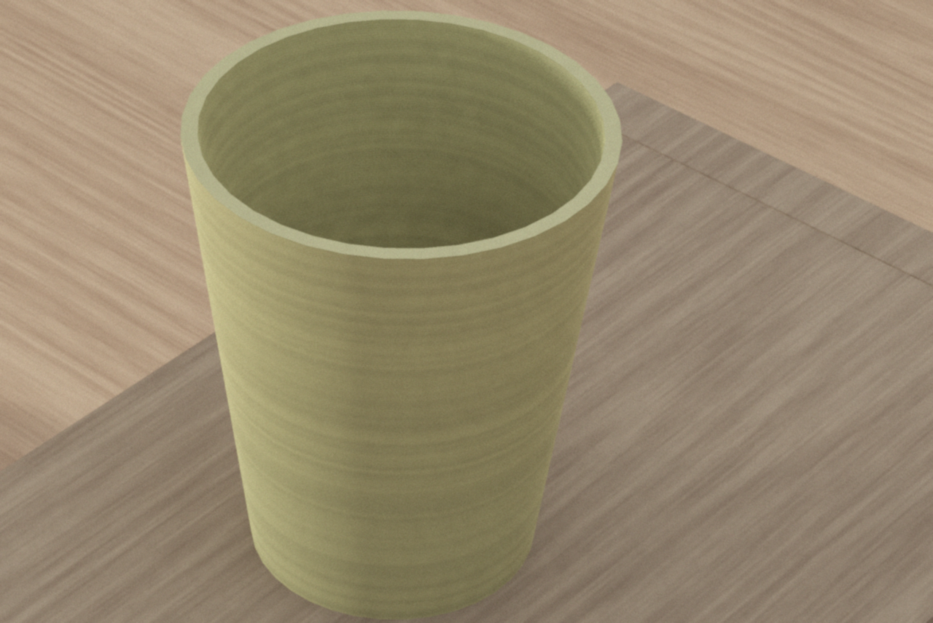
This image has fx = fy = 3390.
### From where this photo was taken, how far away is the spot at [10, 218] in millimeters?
1628

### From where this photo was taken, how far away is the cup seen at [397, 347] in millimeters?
591

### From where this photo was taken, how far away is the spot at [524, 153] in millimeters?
640

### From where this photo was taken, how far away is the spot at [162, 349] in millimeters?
1550

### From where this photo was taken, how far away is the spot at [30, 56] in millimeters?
1742

